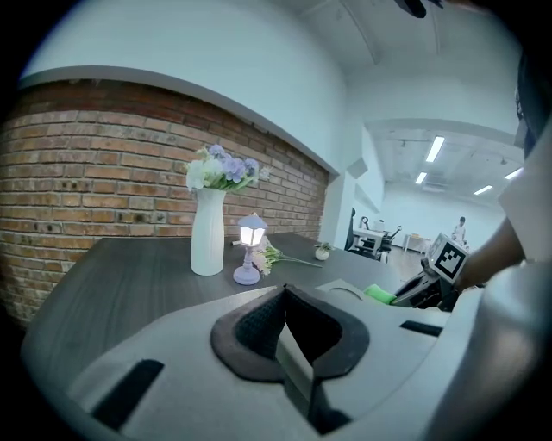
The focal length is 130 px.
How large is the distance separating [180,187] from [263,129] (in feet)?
1.951

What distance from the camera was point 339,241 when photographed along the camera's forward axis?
4.575 feet

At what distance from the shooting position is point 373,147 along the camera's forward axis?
7.263 feet

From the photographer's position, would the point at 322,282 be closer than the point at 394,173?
Yes

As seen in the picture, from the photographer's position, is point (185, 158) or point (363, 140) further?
point (363, 140)

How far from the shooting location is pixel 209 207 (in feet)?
1.008

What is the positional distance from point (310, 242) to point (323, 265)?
0.351m

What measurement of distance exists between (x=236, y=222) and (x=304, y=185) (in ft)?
2.216

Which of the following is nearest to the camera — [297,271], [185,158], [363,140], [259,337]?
[259,337]

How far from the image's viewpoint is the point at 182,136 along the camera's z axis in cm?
45.0

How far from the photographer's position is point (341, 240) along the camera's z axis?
1438 millimetres

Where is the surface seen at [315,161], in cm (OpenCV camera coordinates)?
(31.7, -52.1, 106.3)

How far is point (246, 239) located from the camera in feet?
1.021

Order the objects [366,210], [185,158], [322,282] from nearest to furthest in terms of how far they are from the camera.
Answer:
[322,282] < [185,158] < [366,210]

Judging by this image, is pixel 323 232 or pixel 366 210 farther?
pixel 366 210

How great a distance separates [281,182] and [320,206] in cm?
61.3

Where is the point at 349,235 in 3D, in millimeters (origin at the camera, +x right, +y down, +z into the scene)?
(1019, 214, 1743)

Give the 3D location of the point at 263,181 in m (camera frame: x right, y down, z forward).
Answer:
(-0.099, -0.254, 0.810)

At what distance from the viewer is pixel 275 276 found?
391 millimetres

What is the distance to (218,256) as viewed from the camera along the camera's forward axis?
34.0 centimetres

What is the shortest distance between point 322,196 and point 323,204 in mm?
104

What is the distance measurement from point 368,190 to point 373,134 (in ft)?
4.198

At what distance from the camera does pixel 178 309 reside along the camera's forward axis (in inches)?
7.27
